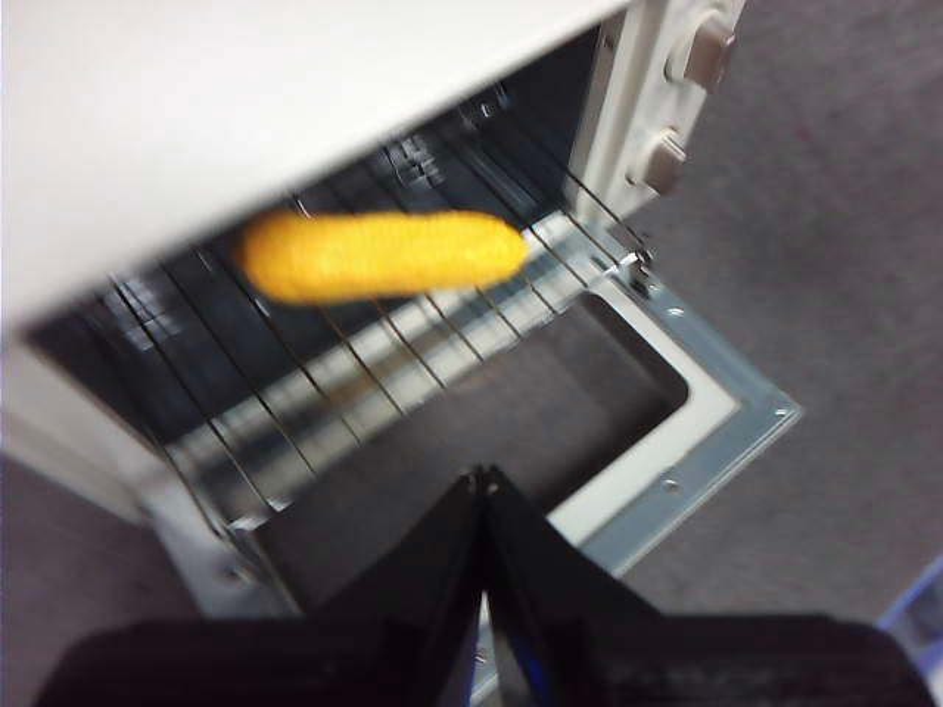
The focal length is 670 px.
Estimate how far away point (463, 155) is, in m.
0.439
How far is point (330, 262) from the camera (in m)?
0.279
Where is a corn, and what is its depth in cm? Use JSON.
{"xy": [318, 258], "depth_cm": 27.7}
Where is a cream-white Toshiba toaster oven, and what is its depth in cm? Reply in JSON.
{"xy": [377, 416], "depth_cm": 39.0}
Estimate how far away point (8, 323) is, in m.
0.180
